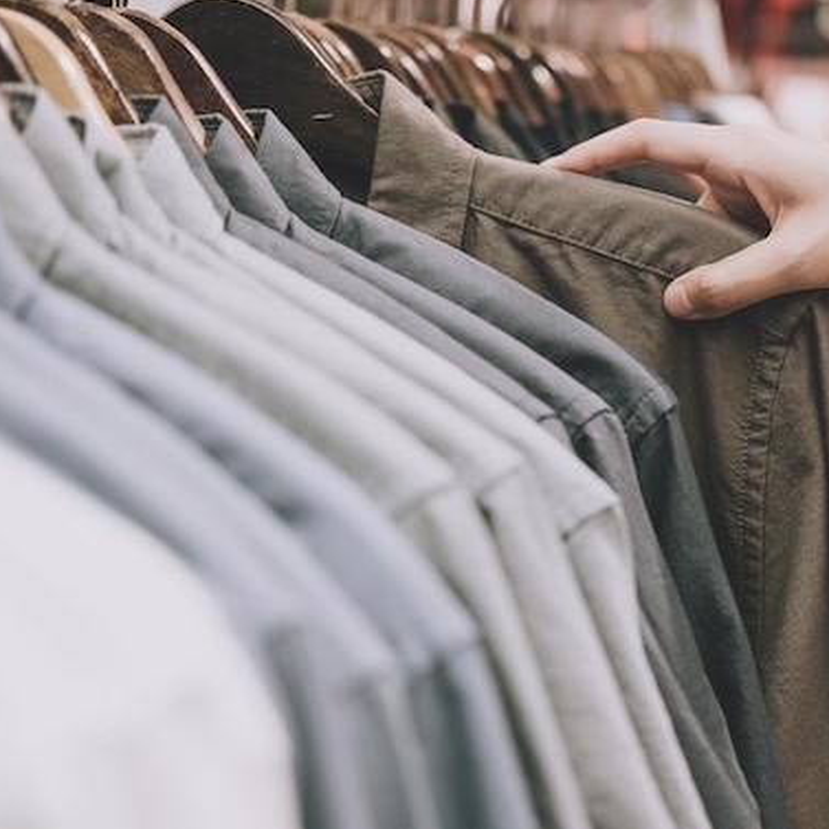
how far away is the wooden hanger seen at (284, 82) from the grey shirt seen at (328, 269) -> 0.193 m
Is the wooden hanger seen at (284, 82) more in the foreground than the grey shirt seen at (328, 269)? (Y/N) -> N
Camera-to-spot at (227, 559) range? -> 0.781 m
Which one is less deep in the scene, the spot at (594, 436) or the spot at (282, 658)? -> the spot at (282, 658)
